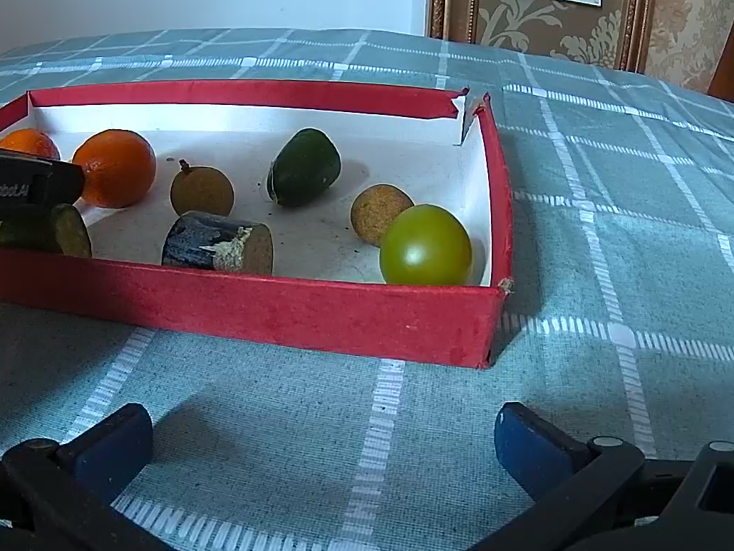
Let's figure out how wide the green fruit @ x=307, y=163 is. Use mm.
28 millimeters.

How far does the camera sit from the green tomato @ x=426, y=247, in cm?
18 centimeters.

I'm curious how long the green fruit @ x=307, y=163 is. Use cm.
4 centimeters.

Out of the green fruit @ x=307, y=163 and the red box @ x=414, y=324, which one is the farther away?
The green fruit.

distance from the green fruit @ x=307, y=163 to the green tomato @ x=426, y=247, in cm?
9 centimeters.

